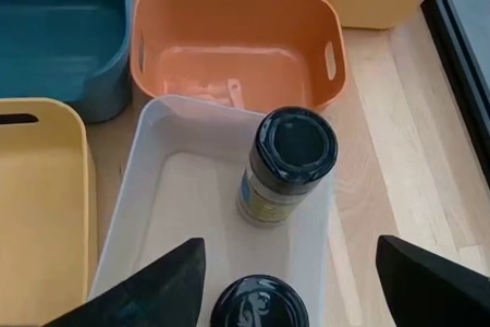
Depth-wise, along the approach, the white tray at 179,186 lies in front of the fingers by 7 inches.
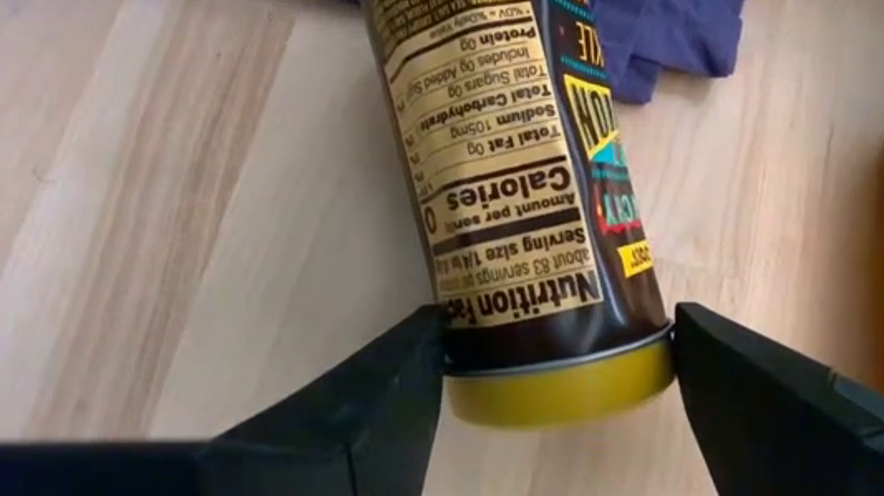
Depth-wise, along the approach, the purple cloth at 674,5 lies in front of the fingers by 2 inches.
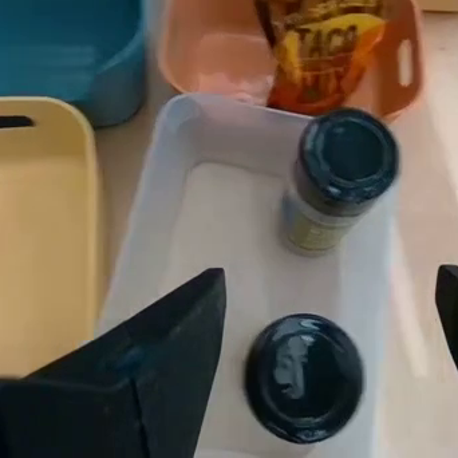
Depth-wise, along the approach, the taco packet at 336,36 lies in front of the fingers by 6 inches.
